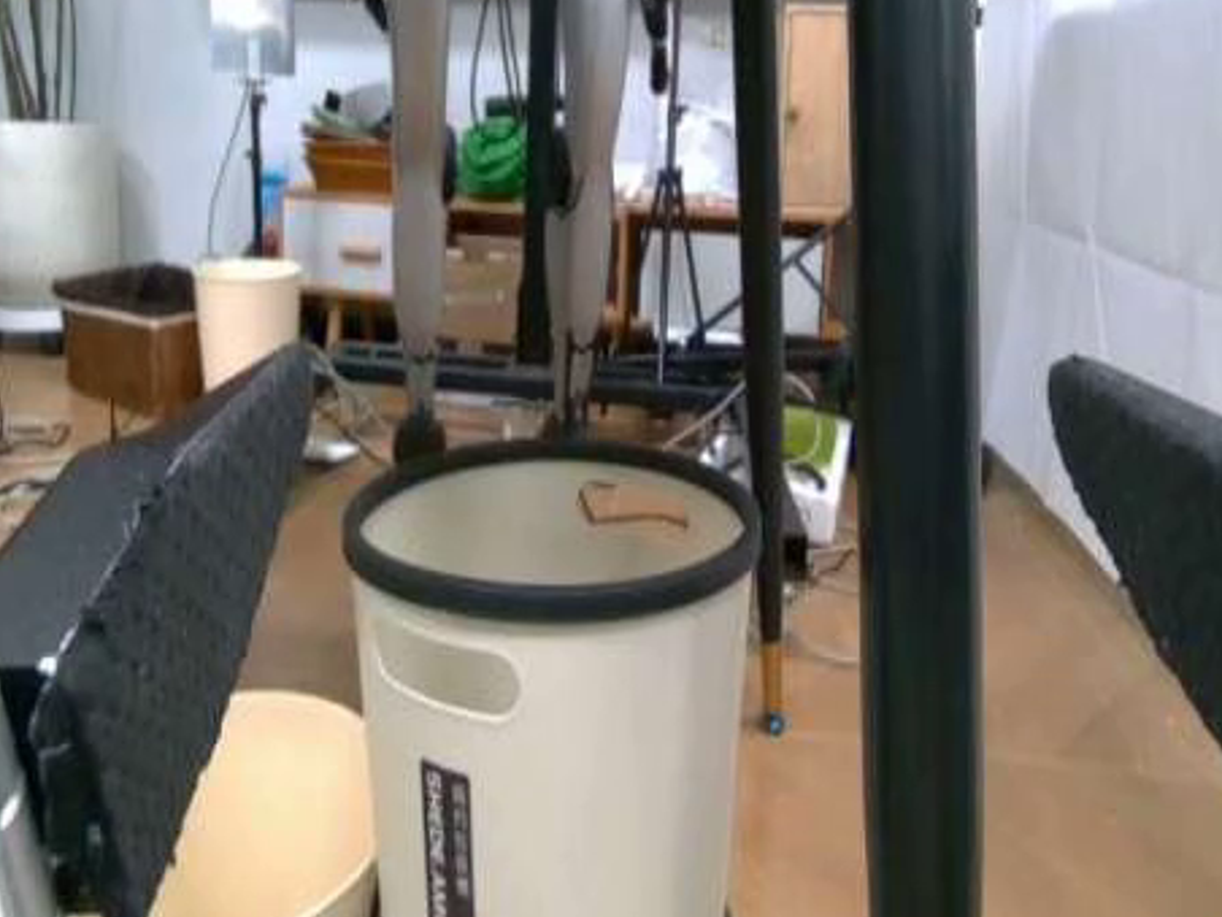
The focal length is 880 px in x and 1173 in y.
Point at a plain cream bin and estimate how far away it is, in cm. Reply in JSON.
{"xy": [552, 591], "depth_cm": 38.2}
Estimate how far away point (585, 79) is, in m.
1.690
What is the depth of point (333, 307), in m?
2.477
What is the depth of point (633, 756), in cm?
40.1
